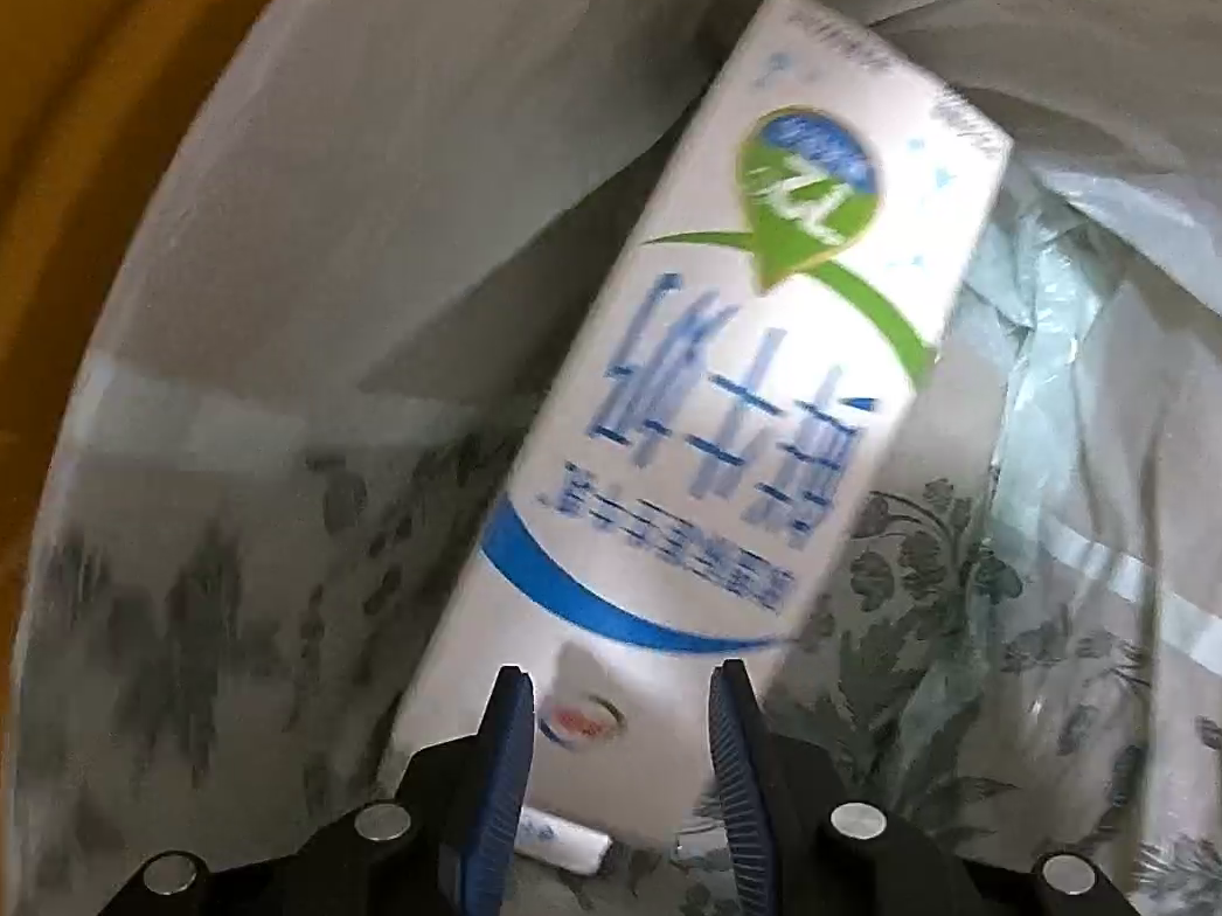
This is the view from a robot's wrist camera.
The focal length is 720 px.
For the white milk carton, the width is 5.5 cm.
